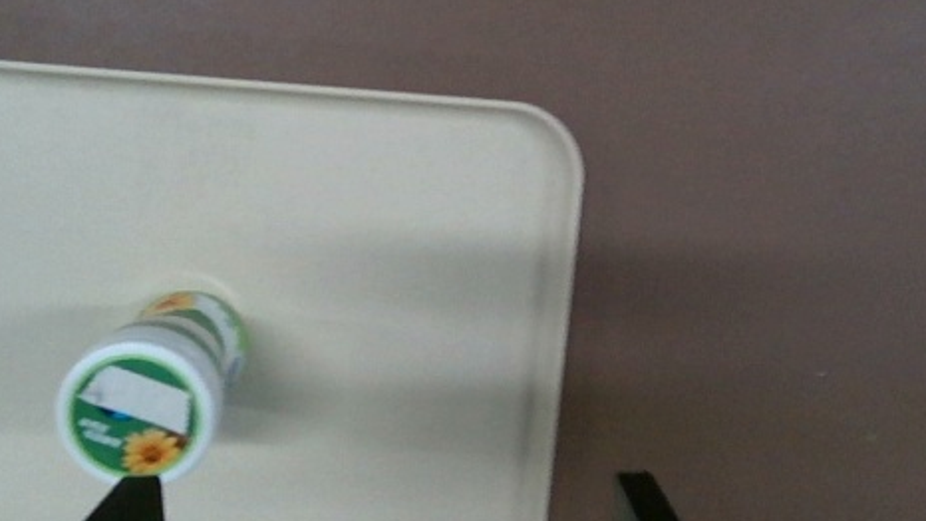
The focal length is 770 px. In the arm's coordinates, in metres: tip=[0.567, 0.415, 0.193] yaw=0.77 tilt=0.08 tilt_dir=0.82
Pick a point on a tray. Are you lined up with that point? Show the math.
Tray: pixel (394, 237)
Spot straight below the gripper: (384, 278)
Error right in the picture: about 0.005 m
Error up in the picture: about 0.019 m
Picture right, in the arm's axes = (cos(yaw), sin(yaw)) = (cos(0.77), sin(0.77)) = (0.718, 0.696)
Picture up, in the arm's axes = (-sin(yaw), cos(yaw)) = (-0.696, 0.718)
Move = error right * picture right + error up * picture up = 0.005 * (0.718, 0.696) + 0.019 * (-0.696, 0.718) = (-0.010, 0.017) m
Goal = tip + move = (0.567, 0.415) + (-0.010, 0.017) = (0.557, 0.432) m
Length of the move = sqrt((-0.010)^2 + 0.017^2) = 0.01972 m
Lined up (within 0.02 m)? 0.01972 < 0.02, so yes
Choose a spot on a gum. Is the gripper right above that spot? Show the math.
Gum: pixel (138, 416)
Spot straight below the gripper: (384, 278)
Error right in the picture: about -0.084 m
Error up in the picture: about -0.024 m
Picture right, in the arm's axes = (cos(yaw), sin(yaw)) = (cos(0.77), sin(0.77)) = (0.718, 0.696)
Picture up, in the arm's axes = (-sin(yaw), cos(yaw)) = (-0.696, 0.718)
Move = error right * picture right + error up * picture up = -0.084 * (0.718, 0.696) + (-0.024) * (-0.696, 0.718) = (-0.044, -0.076) m
Goal = tip + move = (0.567, 0.415) + (-0.044, -0.076) = (0.523, 0.339) m
Length of the move = sqrt((-0.044)^2 + (-0.076)^2) = 0.088 m
Lined up (within 0.02 m)? 0.088 >= 0.02, so no
